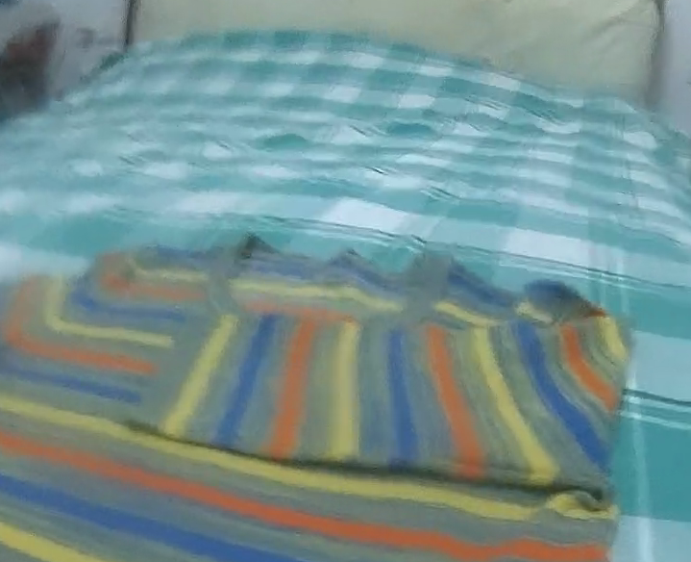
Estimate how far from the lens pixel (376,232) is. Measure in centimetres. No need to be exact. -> 53
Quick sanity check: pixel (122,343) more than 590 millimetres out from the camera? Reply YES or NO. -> NO.
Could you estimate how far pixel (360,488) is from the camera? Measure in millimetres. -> 244
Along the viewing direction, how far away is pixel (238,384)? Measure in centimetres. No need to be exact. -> 32
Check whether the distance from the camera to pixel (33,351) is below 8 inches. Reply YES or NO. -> NO.
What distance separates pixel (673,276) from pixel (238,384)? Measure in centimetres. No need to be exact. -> 38
